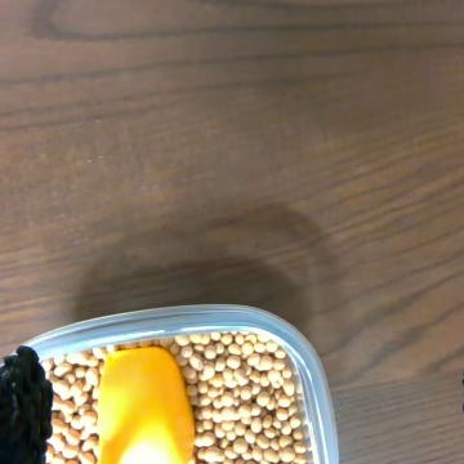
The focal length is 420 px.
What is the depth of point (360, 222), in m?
0.256
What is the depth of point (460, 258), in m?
0.255
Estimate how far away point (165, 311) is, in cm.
19.1
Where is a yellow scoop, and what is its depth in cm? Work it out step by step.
Location: (146, 413)
Edges: (98, 406), (190, 406)
Apparent span = 190 − 98 = 92 px
Real span ≈ 4.2 cm
Depth = focal length × real span ÷ apparent span = 420 × 4.2 ÷ 92 = 19.2 cm
